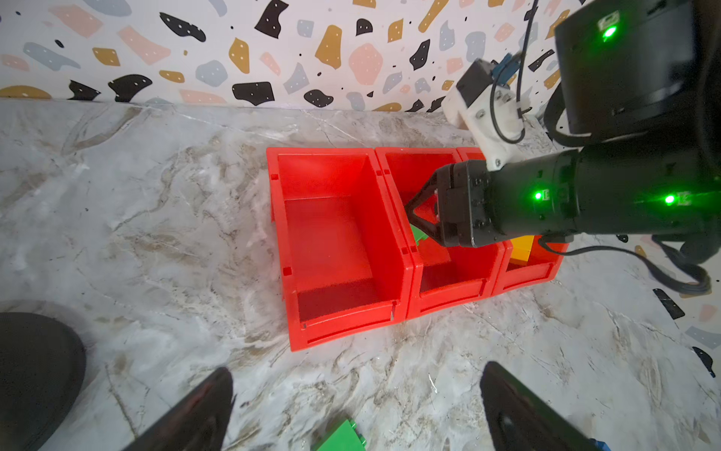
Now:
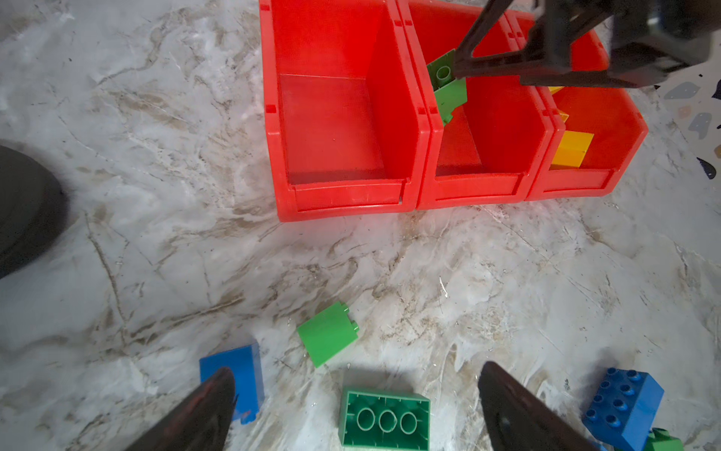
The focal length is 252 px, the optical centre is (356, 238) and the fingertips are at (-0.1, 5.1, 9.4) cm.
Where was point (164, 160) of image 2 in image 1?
[179, 298]
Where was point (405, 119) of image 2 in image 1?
[392, 252]
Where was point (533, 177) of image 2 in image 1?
[494, 280]
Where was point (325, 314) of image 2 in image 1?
[337, 436]
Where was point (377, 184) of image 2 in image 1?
[373, 308]
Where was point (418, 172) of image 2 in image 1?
[406, 295]
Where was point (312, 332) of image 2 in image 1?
out of view
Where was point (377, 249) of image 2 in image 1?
[374, 356]
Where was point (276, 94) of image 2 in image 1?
[291, 255]
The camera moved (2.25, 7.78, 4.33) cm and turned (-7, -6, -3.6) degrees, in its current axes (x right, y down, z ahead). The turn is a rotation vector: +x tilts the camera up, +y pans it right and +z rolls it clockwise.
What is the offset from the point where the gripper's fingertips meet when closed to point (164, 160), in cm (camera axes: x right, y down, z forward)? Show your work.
Same point in image 1: (179, 298)
Lens distortion: small, but non-square pixels can throw off triangulation
Depth by eye ~ 22.4 cm
Right of the camera ~ -17.0 cm
Down from the camera ~ -6.5 cm
From the fingertips = (right, down, depth) - fingertips = (-17.0, -6.5, 22.4) - (-0.1, 5.1, 9.4) = (-16.9, -11.6, 13.0) cm
Between the fingers? no
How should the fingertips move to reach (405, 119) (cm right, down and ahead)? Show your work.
Same point in image 1: (392, 252)
Lens distortion: small, but non-square pixels can throw off triangulation
Depth by eye ~ 21.0 cm
Right of the camera ~ 4.2 cm
Down from the camera ~ -9.3 cm
From the fingertips = (right, down, depth) - fingertips = (4.2, -9.3, 21.0) - (-0.1, 5.1, 9.4) = (4.3, -14.4, 11.6) cm
Between the fingers? no
